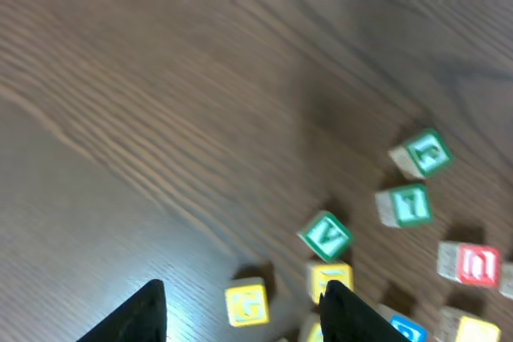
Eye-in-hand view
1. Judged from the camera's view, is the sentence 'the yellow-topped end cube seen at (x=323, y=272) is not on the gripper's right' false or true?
false
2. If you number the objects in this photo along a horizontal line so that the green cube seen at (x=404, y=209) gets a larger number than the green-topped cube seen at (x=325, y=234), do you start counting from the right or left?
left
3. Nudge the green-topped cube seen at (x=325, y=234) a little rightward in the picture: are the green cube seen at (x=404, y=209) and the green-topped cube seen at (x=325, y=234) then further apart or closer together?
closer together
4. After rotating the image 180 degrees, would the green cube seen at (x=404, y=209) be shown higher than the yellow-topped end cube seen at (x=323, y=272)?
no
